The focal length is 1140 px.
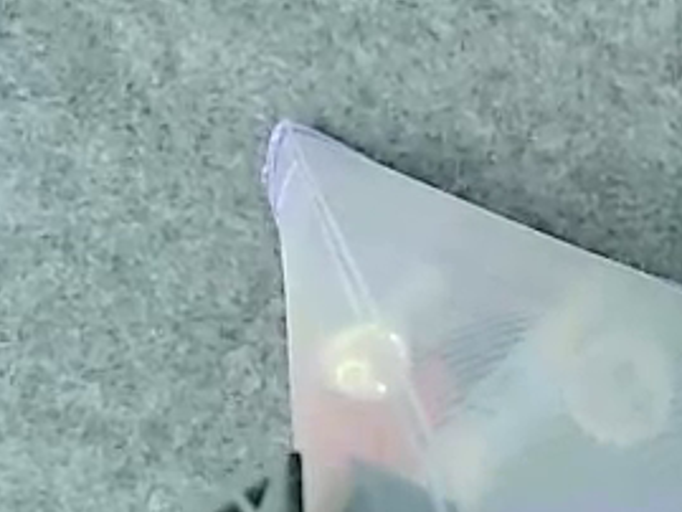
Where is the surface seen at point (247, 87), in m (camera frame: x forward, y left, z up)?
(0.283, 0.023, 0.041)

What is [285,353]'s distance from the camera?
0.919ft

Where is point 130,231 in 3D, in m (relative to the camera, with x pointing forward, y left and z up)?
(0.278, 0.050, 0.006)

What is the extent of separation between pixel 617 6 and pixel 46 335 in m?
0.16

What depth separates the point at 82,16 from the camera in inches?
11.01

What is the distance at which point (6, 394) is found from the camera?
272 mm

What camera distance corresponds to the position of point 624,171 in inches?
11.52

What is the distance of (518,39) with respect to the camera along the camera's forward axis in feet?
0.95

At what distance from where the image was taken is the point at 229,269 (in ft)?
0.92

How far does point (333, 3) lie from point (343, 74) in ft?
0.06

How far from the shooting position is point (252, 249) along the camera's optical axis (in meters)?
0.28

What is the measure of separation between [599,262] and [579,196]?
0.02m

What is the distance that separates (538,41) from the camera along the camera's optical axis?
0.29 m

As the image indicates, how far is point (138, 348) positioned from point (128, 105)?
0.192 ft
